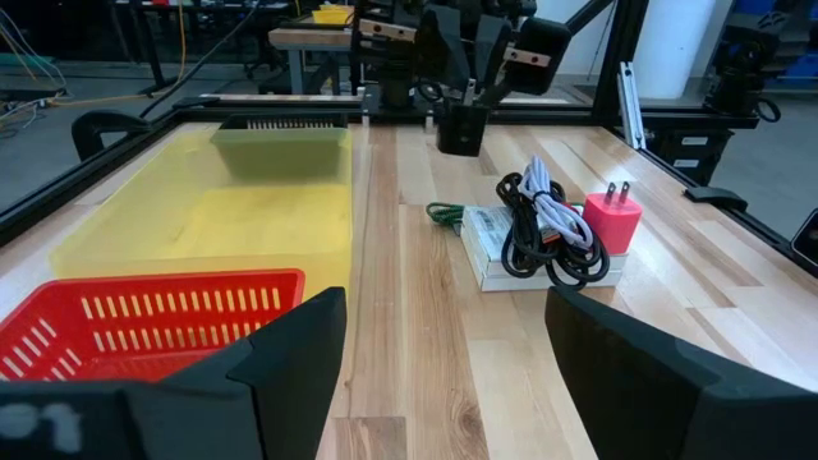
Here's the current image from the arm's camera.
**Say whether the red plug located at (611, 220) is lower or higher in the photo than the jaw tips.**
higher

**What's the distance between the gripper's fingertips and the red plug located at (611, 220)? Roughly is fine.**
10in

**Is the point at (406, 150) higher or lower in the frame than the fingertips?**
higher

